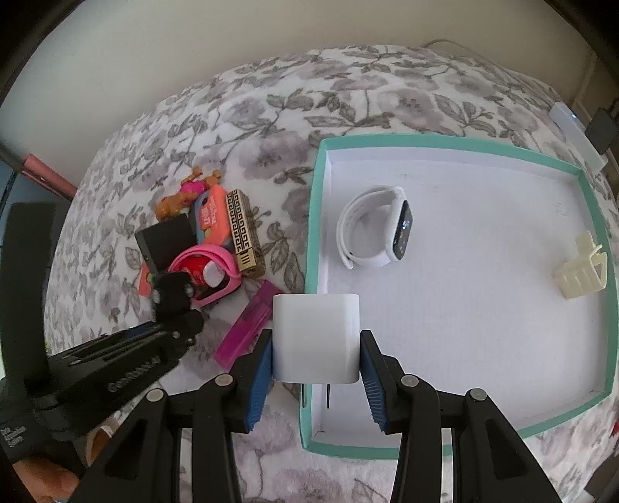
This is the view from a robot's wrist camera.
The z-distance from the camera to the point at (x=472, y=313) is 5.7 inches.
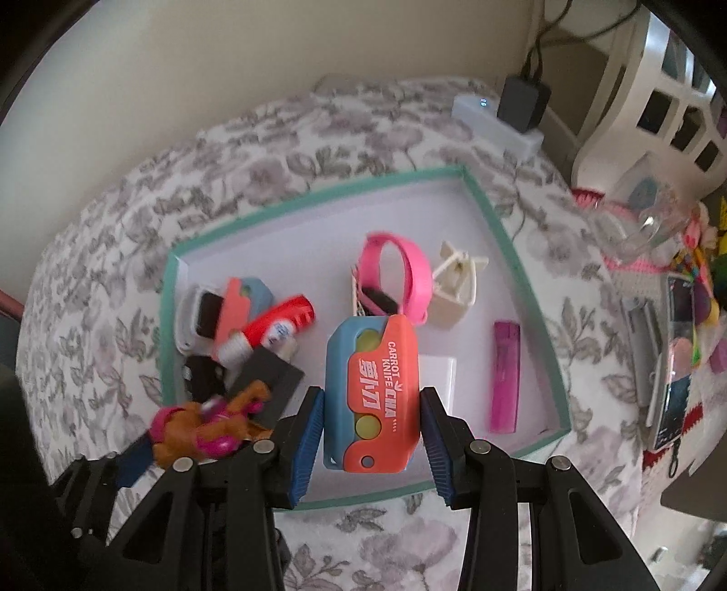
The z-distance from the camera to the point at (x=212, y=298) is 8.0 inches.
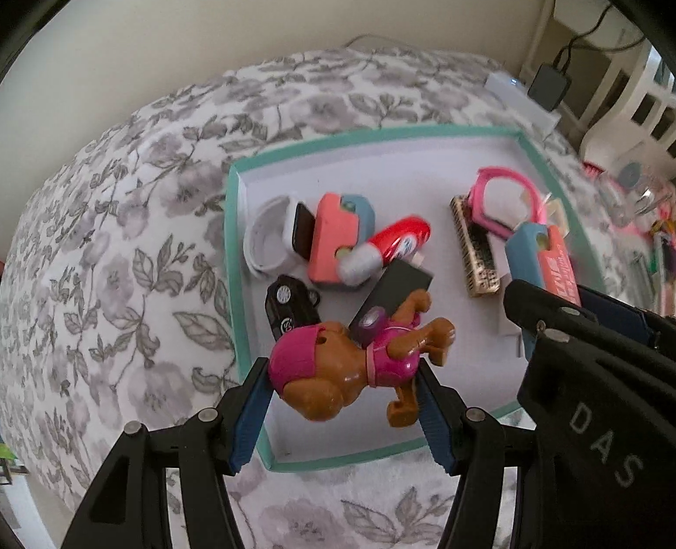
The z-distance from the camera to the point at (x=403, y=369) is 3.8 inches.
